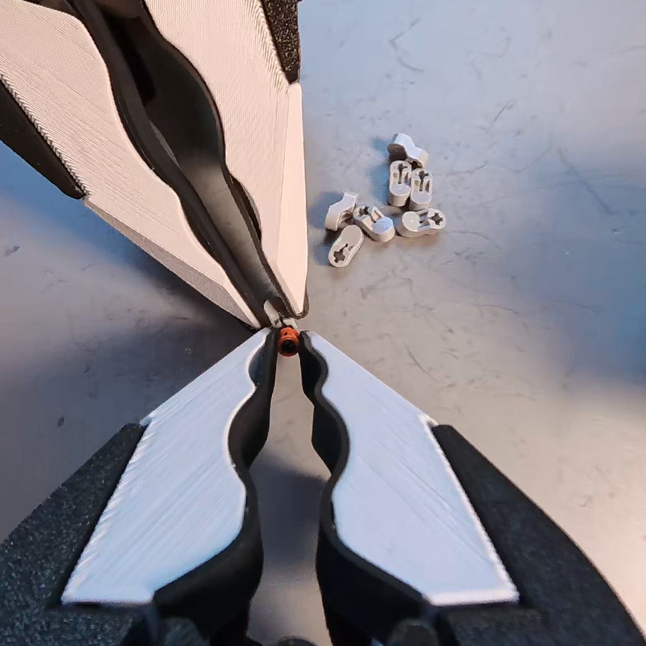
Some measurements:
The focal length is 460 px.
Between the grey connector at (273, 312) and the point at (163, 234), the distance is 4 centimetres.
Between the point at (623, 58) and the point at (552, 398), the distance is 13 centimetres.
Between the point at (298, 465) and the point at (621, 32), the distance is 20 centimetres.
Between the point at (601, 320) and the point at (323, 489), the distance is 11 centimetres.
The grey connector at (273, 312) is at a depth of 16 centimetres.
